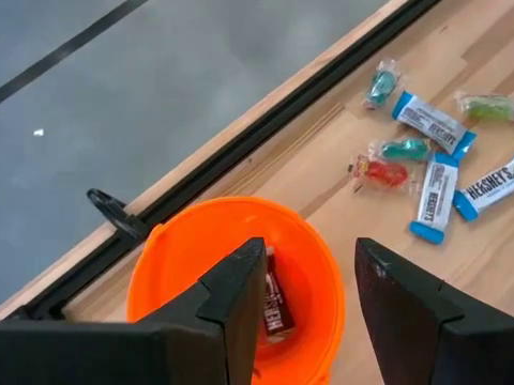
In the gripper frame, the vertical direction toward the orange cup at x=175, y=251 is down.
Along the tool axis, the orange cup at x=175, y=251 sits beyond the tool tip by 139mm.
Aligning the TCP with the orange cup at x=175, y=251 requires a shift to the left.
